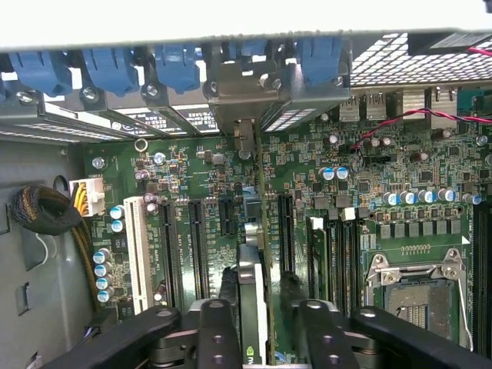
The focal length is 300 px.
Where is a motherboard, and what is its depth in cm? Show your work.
Pixel: (367, 221)
Opposite edges: (94, 254), (473, 221)
Size in pixels = √((473 − 94)² + (254 − 221)²) = 380 px
Actual size ≈ 27.1 cm
Depth = focal length × actual size ÷ size in pixels = 300 × 27.1 ÷ 380 = 21.4 cm
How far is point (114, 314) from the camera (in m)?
0.210
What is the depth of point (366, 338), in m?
0.090
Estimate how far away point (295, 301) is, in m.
0.119
